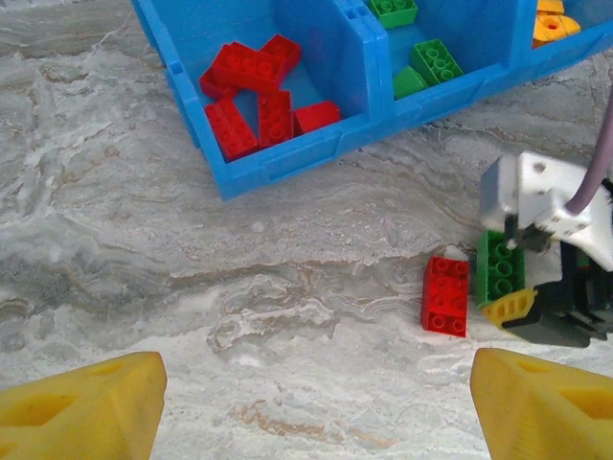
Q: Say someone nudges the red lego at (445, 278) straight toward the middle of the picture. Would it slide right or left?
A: Left.
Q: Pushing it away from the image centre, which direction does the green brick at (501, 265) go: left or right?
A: Right.
